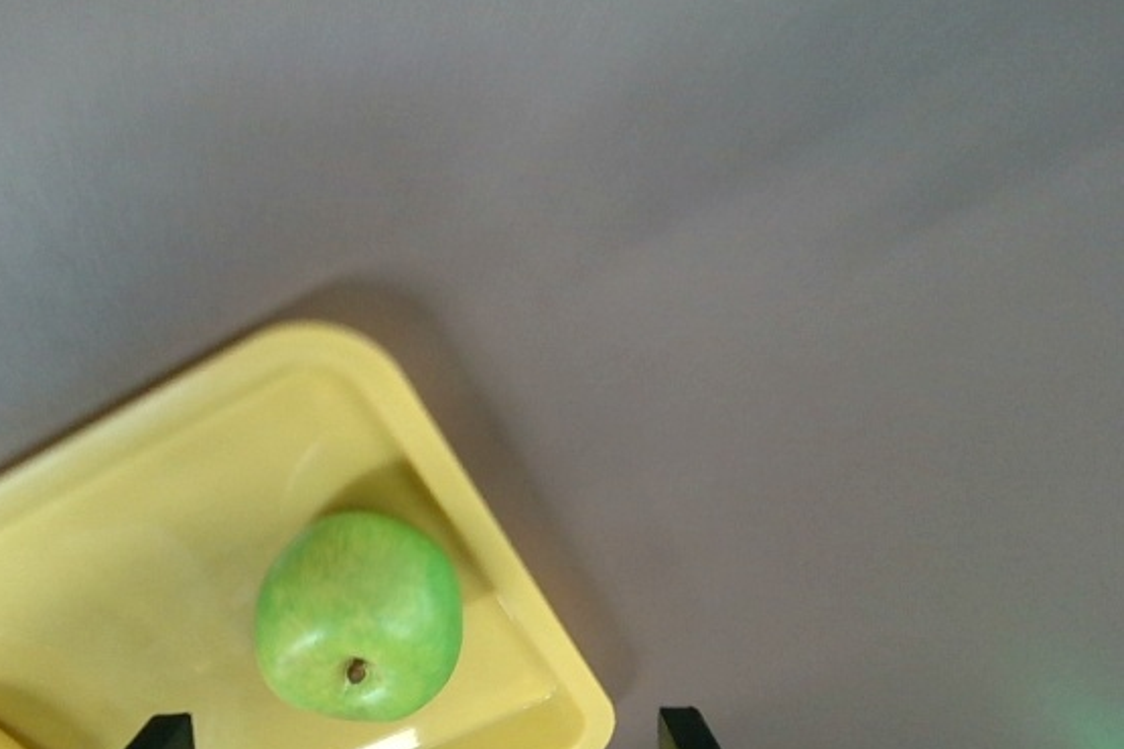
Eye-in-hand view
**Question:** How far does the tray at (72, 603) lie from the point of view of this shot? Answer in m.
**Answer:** Approx. 0.353 meters

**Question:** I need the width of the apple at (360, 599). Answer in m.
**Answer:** Approx. 0.077 meters

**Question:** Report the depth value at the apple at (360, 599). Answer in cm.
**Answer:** Approx. 28.6 centimeters

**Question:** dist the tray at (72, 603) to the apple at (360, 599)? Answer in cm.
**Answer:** Approx. 15.6 centimeters

